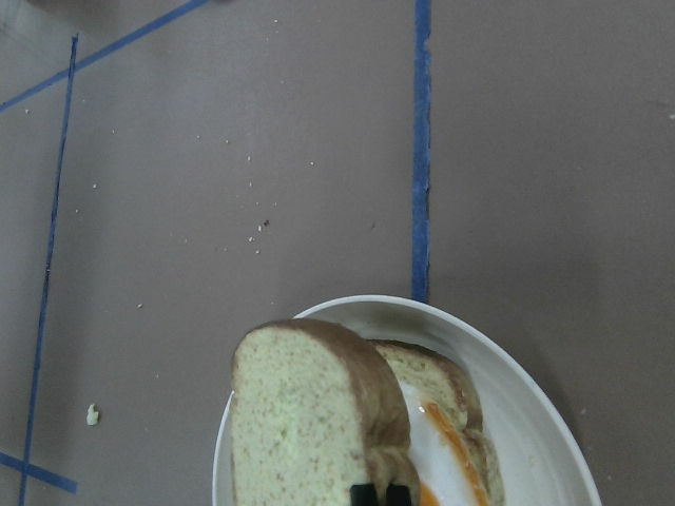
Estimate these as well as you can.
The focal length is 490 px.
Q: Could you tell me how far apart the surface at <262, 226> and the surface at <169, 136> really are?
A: Roughly 13.8 centimeters.
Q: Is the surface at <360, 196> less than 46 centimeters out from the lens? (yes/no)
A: Yes.
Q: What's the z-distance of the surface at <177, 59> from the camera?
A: Roughly 40.7 centimeters.
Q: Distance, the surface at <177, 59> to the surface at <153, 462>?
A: Roughly 31.8 centimeters.
